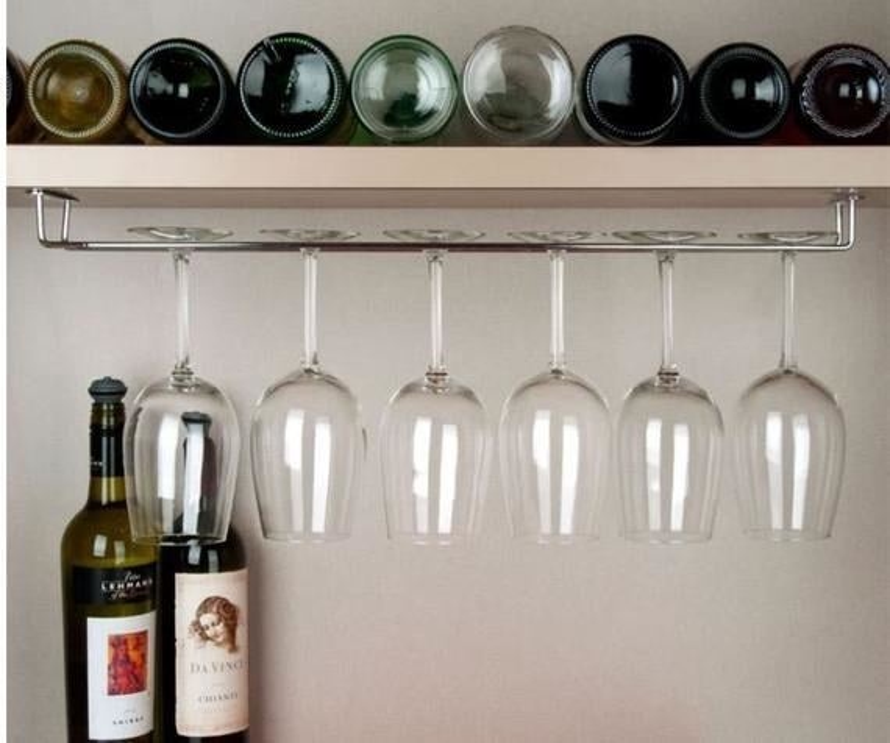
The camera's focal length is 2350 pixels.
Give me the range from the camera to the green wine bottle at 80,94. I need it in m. Approximately 1.611 metres.
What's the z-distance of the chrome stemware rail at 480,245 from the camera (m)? Approximately 1.590 metres.
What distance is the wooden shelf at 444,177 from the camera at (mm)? Approximately 1565 millimetres.
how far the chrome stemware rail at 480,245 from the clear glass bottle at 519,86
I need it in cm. Approximately 11.0 centimetres.
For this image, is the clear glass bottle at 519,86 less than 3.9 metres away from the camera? Yes.
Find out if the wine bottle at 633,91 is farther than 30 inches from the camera Yes.
